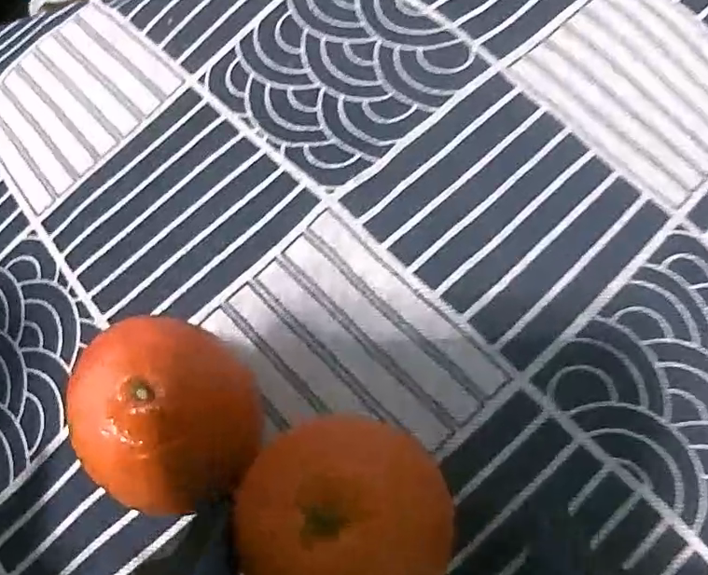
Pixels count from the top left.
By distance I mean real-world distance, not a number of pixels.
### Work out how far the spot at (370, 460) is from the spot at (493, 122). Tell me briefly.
roughly 11.5 cm

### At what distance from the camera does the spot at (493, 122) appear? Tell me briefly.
The camera is 16.9 cm from the spot at (493, 122).

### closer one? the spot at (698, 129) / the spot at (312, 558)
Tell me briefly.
The nearer one is the spot at (312, 558).

